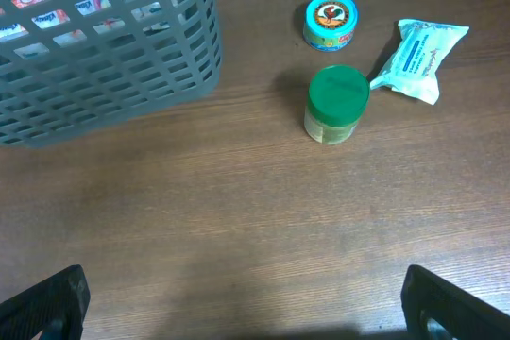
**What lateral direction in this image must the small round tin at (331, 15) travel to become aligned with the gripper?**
left

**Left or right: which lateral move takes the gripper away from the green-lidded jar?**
left

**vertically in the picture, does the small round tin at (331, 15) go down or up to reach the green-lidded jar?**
down

